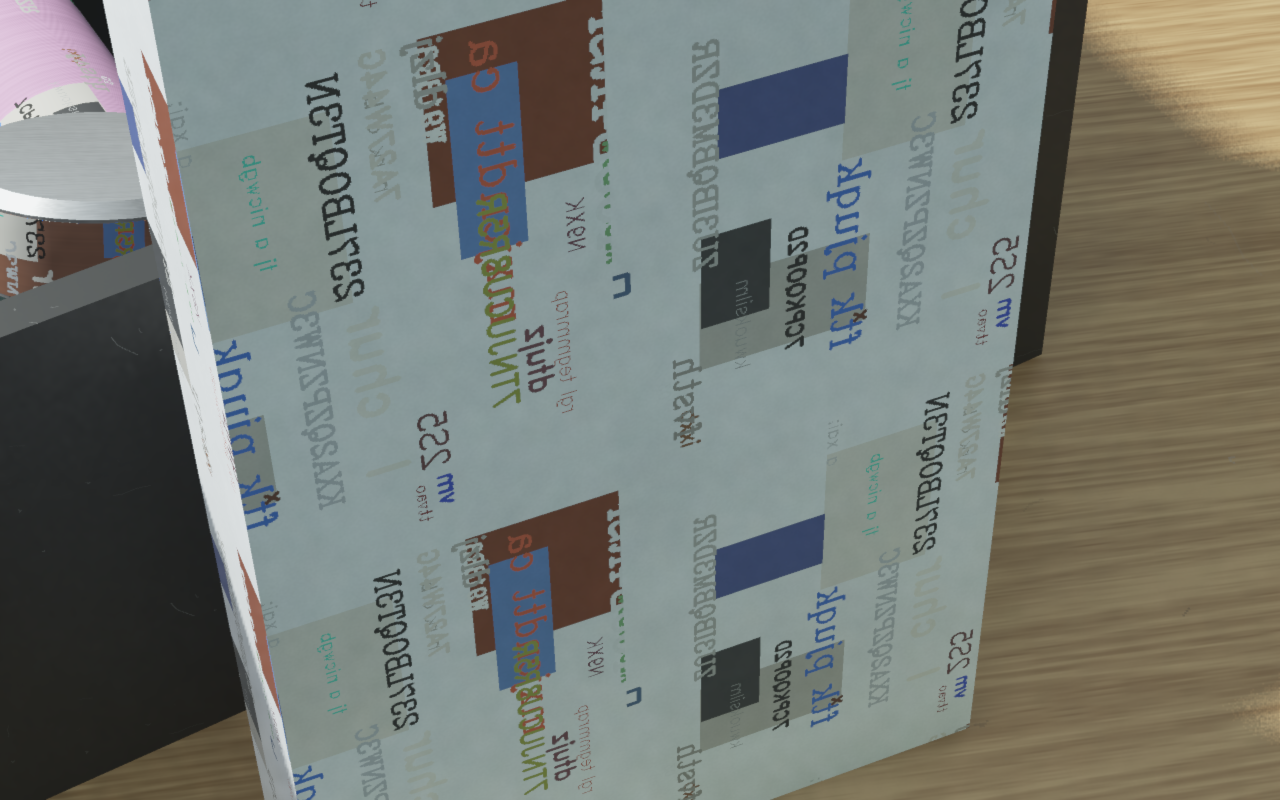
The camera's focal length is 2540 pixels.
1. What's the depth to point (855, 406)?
~616 millimeters
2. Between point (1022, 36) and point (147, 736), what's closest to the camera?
point (1022, 36)
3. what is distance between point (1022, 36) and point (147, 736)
~333 millimeters
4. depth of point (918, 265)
~591 millimeters
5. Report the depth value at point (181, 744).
~734 millimeters
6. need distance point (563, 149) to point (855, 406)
~127 millimeters
